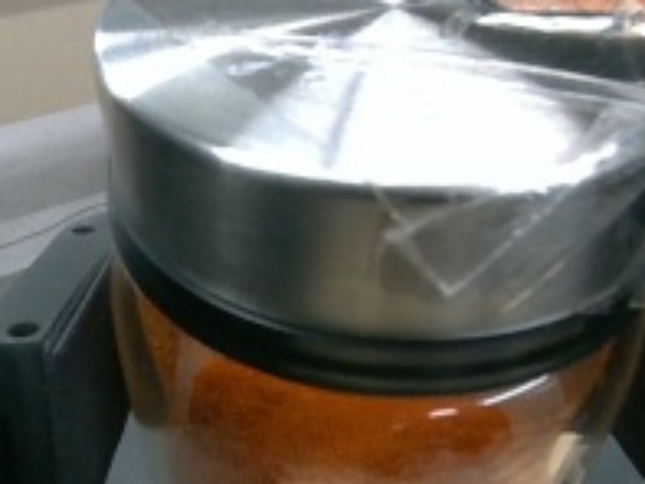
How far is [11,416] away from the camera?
0.238ft

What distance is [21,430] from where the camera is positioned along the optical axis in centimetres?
7.3

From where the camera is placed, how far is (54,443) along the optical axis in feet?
0.241

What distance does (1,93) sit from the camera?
137.9 centimetres

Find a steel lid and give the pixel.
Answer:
(374, 217)

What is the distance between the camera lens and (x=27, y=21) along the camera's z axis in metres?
1.344

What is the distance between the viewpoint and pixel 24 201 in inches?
74.17

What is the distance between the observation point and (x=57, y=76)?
4.732 feet
